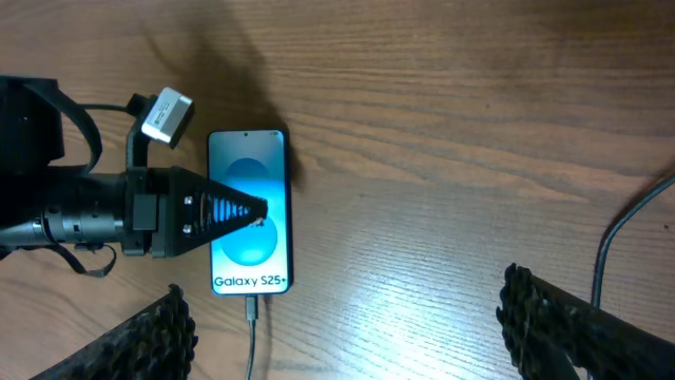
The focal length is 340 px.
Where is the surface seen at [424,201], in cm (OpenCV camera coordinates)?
(7.3, 1.1, 27.6)

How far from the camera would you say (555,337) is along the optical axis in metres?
0.070

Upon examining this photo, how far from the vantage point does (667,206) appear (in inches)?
8.30

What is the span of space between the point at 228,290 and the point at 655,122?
36.2 cm

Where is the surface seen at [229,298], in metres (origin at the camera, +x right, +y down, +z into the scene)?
(-0.113, 0.119, 0.368)

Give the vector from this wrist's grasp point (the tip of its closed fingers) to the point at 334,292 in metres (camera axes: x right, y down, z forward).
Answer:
(0.001, 0.061, 0.218)

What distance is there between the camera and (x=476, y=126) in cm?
25.8

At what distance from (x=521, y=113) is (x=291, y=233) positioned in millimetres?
219

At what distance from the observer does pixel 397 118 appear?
0.932 ft

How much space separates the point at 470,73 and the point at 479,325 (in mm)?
192

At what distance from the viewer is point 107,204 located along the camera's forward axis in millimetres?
248

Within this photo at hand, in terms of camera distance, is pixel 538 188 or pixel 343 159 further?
pixel 343 159

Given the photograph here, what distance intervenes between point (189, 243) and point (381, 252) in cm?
15.3

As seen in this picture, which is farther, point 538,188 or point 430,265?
point 430,265

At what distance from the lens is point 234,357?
367 millimetres

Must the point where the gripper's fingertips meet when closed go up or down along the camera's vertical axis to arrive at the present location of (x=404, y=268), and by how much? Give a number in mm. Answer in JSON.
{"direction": "down", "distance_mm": 32}

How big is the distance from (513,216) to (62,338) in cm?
63.9

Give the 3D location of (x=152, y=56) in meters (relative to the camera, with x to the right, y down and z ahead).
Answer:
(-0.222, -0.160, 0.414)

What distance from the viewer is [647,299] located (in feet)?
0.709

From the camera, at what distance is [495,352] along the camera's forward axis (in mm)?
255

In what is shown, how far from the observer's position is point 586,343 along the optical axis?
6.4cm

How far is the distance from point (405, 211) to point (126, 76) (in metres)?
0.396

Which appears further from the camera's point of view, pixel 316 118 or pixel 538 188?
pixel 316 118

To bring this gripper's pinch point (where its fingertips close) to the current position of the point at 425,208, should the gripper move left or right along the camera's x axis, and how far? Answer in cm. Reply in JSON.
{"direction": "right", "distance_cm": 7.4}

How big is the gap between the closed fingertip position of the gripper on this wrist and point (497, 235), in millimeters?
199
